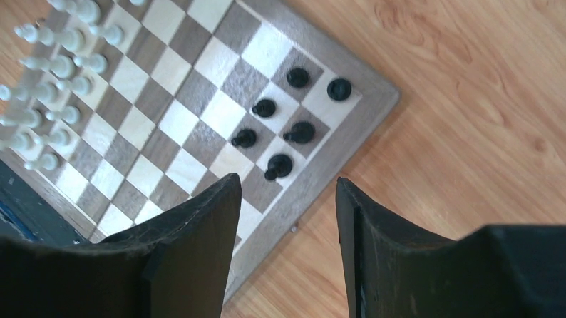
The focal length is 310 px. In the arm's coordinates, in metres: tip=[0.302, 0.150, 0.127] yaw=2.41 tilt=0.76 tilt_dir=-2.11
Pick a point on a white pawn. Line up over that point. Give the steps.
White pawn: at (68, 115)
Where the gripper would land: (313, 153)
Gap right in the picture ≈ -0.224 m
Gap up in the picture ≈ 0.031 m
Picture right, in the arm's axes = (cos(yaw), sin(yaw)) = (cos(2.41), sin(2.41)) = (-0.744, 0.668)
Picture up, in the arm's axes = (-sin(yaw), cos(yaw)) = (-0.668, -0.744)
Move = gap right × picture right + gap up × picture up = -0.224 × (-0.744, 0.668) + 0.031 × (-0.668, -0.744) = (0.146, -0.173) m
Goal = tip + move = (0.302, 0.150) + (0.146, -0.173) = (0.448, -0.023) m
Distance to move = √(0.146² + (-0.173)²) = 0.226 m
Already lined up (within 0.02 m)? 0.226 ≥ 0.02, so no
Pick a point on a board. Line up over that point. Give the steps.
Board: at (207, 54)
Where the gripper would land: (313, 153)
Gap right in the picture ≈ -0.085 m
Gap up in the picture ≈ 0.078 m
Picture right, in the arm's axes = (cos(yaw), sin(yaw)) = (cos(2.41), sin(2.41)) = (-0.744, 0.668)
Picture up, in the arm's axes = (-sin(yaw), cos(yaw)) = (-0.668, -0.744)
Move = gap right × picture right + gap up × picture up = -0.085 × (-0.744, 0.668) + 0.078 × (-0.668, -0.744) = (0.011, -0.115) m
Goal = tip + move = (0.302, 0.150) + (0.011, -0.115) = (0.313, 0.035) m
Distance to move = √(0.011² + (-0.115)²) = 0.116 m
Already lined up (within 0.02 m)? 0.116 ≥ 0.02, so no
